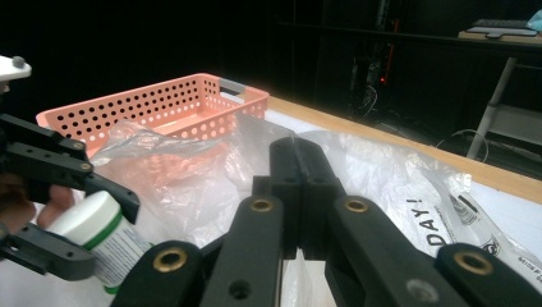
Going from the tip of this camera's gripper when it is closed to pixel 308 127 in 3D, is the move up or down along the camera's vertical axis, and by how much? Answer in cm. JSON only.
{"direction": "up", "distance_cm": 5.6}

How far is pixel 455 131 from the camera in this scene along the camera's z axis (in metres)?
1.553

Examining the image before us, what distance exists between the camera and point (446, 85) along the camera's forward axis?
1.539 metres

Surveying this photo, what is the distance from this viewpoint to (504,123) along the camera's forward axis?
1327 millimetres

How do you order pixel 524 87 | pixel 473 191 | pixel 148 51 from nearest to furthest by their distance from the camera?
pixel 473 191 < pixel 148 51 < pixel 524 87

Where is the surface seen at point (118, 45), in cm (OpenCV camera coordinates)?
(-51.9, -36.8, 94.1)

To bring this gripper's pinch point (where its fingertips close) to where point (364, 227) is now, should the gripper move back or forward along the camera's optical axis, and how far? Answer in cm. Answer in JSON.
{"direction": "back", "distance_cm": 4.8}

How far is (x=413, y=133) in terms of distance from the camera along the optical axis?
171.4 centimetres

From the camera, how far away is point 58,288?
10.00 inches

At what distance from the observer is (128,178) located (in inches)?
11.67

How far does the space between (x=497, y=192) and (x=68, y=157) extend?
0.457m

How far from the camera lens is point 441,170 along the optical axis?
1.071 feet

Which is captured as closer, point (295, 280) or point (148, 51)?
point (295, 280)

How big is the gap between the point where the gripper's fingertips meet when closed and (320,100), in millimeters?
1572

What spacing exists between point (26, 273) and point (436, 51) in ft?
6.171

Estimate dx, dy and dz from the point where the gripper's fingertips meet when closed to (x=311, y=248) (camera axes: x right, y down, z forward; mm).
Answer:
(3, 22, -29)

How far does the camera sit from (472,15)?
1.503 m

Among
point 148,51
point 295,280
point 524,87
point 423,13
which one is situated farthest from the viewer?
point 423,13

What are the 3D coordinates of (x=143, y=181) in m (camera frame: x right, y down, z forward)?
(-0.139, 0.030, 0.304)

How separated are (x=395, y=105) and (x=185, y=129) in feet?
5.953

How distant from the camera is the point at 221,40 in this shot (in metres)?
1.306

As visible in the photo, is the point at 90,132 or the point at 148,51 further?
the point at 148,51

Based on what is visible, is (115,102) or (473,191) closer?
(473,191)

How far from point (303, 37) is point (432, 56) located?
2.546 ft

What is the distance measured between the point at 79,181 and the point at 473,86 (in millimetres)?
1733

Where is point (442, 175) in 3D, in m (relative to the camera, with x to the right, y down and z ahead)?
(0.201, 0.026, 0.322)

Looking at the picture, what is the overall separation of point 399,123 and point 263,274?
77.97 inches
